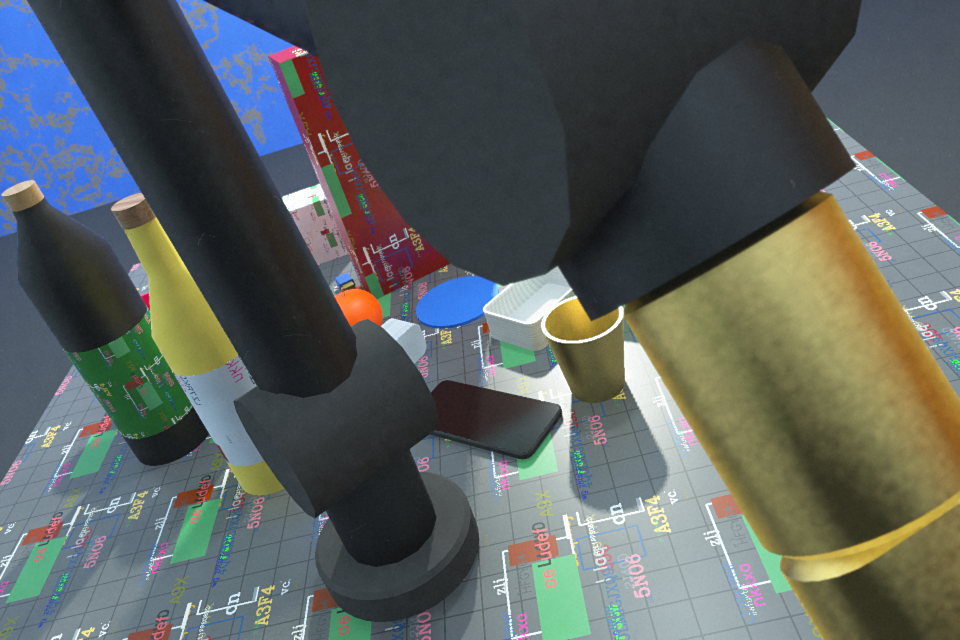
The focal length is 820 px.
Is it the case that the cup at (588, 358) is closer to the camera than the coaster at (456, 302)?
A: Yes
B: No
Answer: A
Is it the case that the surface at (715, 526) is closer to the camera than the bottle at (102, 327)?
A: Yes
B: No
Answer: A
Is it the case that the phone at (493, 418) is closer to the camera than the surface at (928, 575)?
A: Yes
B: No
Answer: B
Is it the case that the surface at (361, 512) is closer to the camera than the surface at (425, 464)?
A: Yes
B: No
Answer: A
Is it the case that the surface at (641, 507) is closer to the camera than the surface at (469, 422)?
A: Yes
B: No
Answer: A
distance camera the surface at (434, 393)
A: 32.9 inches
B: 65.7 inches
Answer: A
